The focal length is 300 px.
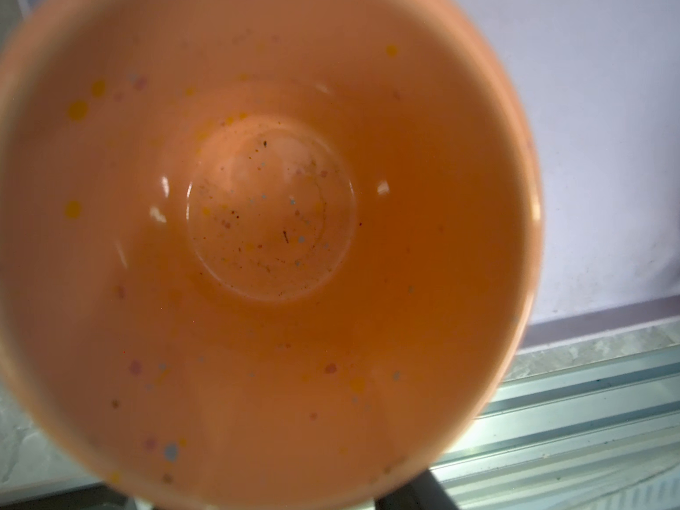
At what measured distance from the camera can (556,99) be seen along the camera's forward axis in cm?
15.2

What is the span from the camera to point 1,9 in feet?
0.311

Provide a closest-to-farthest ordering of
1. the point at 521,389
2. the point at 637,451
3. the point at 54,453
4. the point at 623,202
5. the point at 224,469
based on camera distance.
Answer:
the point at 224,469 → the point at 54,453 → the point at 623,202 → the point at 521,389 → the point at 637,451

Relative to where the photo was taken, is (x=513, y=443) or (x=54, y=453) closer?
(x=54, y=453)

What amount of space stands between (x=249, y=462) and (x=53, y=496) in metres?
0.176

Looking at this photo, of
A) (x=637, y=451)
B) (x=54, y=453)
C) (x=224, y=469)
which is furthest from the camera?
(x=637, y=451)

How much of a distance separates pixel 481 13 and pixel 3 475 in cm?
31.2

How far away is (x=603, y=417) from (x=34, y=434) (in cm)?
33.9

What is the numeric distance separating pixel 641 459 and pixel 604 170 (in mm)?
202

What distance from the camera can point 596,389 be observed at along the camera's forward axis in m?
0.212

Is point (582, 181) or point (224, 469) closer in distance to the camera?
point (224, 469)

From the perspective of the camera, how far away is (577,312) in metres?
0.187

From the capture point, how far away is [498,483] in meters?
0.213

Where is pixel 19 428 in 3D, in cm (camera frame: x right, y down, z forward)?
(-16.1, 8.2, 13.2)

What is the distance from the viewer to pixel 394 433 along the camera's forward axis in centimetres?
6.6

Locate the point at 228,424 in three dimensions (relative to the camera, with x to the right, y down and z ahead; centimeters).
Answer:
(-2.7, 3.7, 6.8)

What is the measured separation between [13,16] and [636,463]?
0.418m

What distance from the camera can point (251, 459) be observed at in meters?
0.062

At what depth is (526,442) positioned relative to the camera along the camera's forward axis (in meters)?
0.211

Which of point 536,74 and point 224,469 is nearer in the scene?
point 224,469

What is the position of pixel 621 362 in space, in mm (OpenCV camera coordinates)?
(176, 64, 210)

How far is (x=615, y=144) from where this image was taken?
16.5 cm

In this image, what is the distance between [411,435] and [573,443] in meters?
0.225
